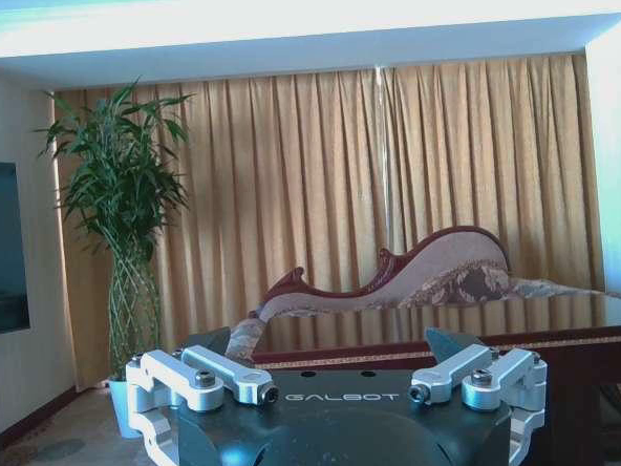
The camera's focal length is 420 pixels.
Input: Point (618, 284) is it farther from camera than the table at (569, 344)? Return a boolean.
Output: True
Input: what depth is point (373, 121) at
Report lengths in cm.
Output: 322.0 cm.
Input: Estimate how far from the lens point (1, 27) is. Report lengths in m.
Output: 2.390 m.
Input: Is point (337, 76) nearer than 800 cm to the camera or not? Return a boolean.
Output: True
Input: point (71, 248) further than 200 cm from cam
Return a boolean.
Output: True
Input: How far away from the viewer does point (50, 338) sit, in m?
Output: 2.911 m.
